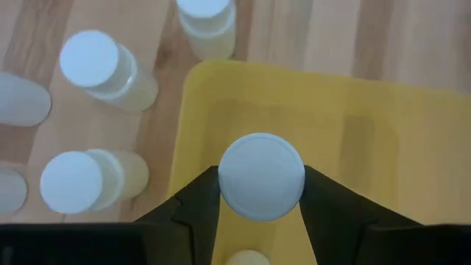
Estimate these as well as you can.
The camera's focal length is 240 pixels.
> A gripper starting at the camera moves straight at a fixed speed. Which of the bottle at (100, 67) or the round cap at (260, 170) takes less time to reach?
The round cap
> Would it be a mistake to describe the bottle at (100, 67) as being to the left of the round cap at (260, 170) in this photo?
No
> Towing the round cap at (260, 170) and the bottle at (100, 67) away from the lens together, is the round cap at (260, 170) the trailing one?
Yes
> A hand sweeping in sideways from the left side of the frame would come level with which one first, the round cap at (260, 170) or the bottle at (100, 67)?
The bottle
